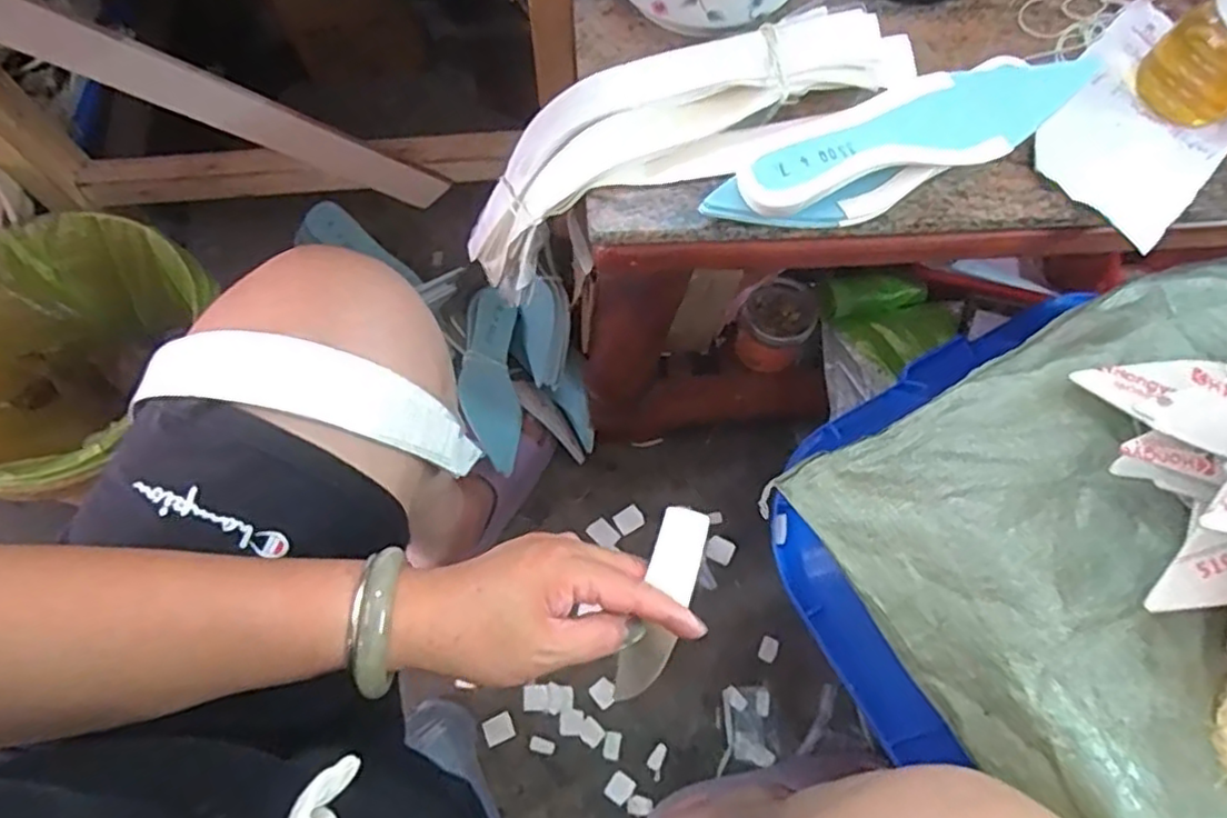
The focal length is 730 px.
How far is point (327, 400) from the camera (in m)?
0.466
